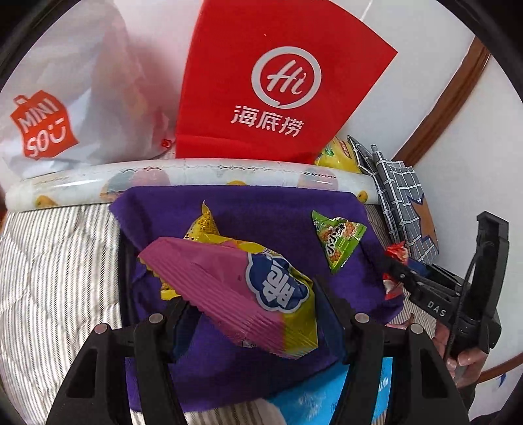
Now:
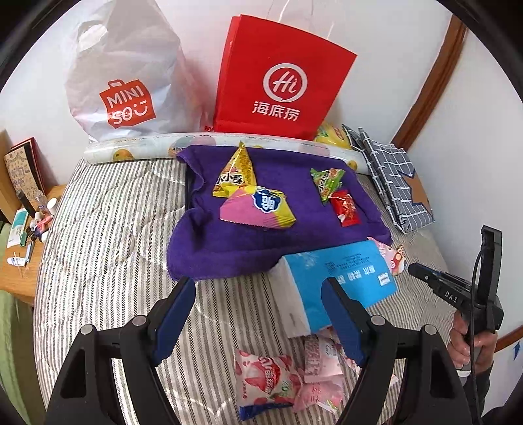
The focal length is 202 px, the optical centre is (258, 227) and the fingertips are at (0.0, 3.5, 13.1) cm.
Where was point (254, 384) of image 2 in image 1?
out of view
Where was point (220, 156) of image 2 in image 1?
[177, 201]
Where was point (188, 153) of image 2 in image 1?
[124, 206]
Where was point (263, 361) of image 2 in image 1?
out of view
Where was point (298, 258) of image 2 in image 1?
[298, 407]
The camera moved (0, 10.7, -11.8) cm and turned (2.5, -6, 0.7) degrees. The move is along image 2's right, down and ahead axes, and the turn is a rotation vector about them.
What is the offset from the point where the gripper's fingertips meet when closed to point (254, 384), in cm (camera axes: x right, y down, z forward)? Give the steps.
In image 1: out of view, so can't triangulate
Depth by eye ~ 14.3 cm
Right of the camera ~ -0.4 cm
Down from the camera ~ 14.5 cm
Offset = (right, down, depth) - fingertips = (-0.4, 14.5, 14.3) - (0.0, 3.5, 13.1) = (-0.4, 11.0, 1.2) cm
Would the fingertips close on that exact spot? no
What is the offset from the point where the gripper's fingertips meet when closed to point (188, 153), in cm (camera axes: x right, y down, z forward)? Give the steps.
In image 1: (124, 206)
Lens distortion: too large to triangulate
Depth by eye ~ 29.1 cm
Right of the camera ~ -11.2 cm
Down from the camera ~ -11.7 cm
Offset = (right, down, depth) - fingertips = (-11.2, -11.7, 29.1) - (0.0, 3.5, 13.1) = (-11.2, -15.2, 16.0) cm
Would the fingertips close on that exact spot? no
